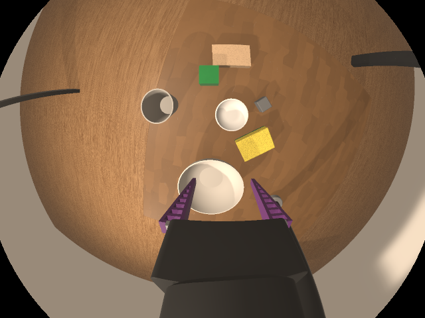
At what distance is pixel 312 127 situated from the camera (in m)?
0.405

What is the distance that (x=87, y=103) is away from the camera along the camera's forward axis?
3.129ft

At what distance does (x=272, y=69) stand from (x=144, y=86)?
38.76 inches

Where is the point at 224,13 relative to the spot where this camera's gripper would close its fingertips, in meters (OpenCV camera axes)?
(0.021, -0.481, 0.086)

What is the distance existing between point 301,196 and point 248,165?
1.008 ft

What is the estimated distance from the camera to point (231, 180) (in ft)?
1.519

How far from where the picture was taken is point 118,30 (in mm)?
693

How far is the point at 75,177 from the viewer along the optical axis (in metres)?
1.306

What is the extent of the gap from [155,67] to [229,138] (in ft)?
3.063

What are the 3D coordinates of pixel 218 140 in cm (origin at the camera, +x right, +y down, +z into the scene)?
(1.7, -5.6, 43.4)

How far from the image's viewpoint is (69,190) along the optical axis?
142.7cm

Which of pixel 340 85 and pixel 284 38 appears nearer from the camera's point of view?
pixel 284 38

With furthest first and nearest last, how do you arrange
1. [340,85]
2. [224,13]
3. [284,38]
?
[340,85], [284,38], [224,13]

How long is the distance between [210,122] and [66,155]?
2.100 metres

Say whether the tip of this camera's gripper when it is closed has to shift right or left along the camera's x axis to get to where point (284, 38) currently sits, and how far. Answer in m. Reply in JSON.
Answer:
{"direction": "right", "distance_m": 0.216}

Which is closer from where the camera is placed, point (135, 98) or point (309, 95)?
point (309, 95)

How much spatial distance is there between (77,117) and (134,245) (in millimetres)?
2037

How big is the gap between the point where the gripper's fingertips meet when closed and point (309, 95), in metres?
0.436

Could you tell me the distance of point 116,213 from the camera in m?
1.497

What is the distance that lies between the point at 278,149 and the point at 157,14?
1.381 meters

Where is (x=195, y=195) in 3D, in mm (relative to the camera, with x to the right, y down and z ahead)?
(-59, 128, 479)

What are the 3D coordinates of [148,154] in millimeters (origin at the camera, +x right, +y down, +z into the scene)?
(-222, -15, 455)

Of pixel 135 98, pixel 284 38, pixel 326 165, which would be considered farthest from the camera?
pixel 135 98

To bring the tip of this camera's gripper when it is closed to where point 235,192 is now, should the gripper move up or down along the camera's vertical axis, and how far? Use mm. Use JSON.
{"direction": "down", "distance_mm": 81}

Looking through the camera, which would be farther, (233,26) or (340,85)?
(340,85)

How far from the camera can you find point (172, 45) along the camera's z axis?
12.47 inches

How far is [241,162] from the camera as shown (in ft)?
1.515
